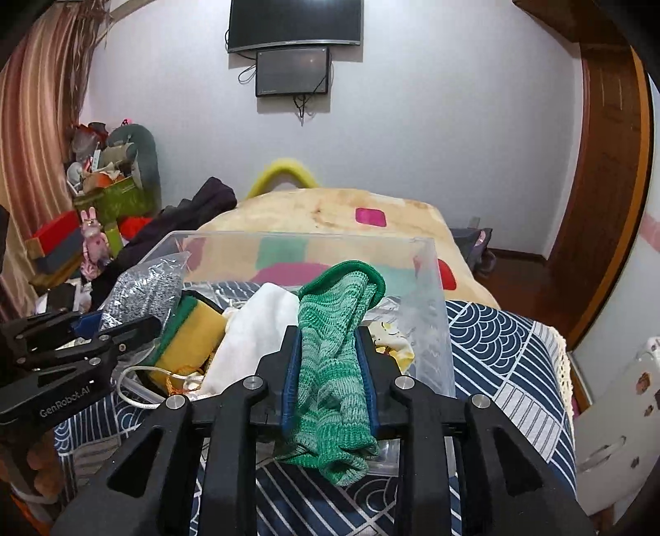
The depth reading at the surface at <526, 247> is 158.3 cm.
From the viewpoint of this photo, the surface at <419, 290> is 18.8 cm away.
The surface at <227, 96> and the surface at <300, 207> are 111.5 cm apart.
